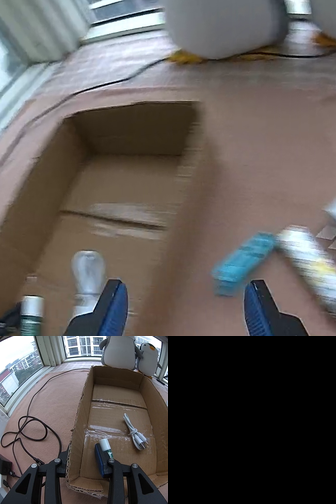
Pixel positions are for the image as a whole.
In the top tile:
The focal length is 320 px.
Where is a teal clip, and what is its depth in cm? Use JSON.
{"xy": [243, 263], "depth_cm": 21.6}
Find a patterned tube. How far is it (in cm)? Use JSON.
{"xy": [323, 281], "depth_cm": 19.9}
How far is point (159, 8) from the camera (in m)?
0.369
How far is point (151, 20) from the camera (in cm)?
50.9
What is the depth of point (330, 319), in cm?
19.3
